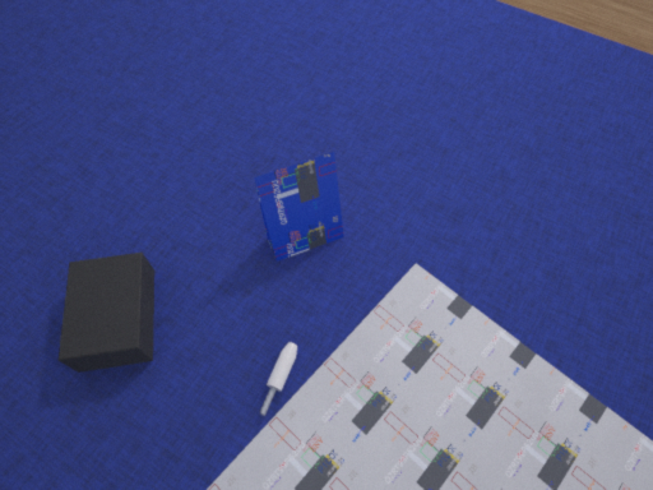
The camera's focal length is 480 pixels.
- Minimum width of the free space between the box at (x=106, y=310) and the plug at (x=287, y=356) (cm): 8.0
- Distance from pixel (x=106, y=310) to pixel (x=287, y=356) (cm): 12.1
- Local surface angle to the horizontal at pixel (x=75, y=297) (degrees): 0
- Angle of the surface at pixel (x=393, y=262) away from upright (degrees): 90
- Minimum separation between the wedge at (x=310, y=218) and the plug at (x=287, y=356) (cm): 6.6
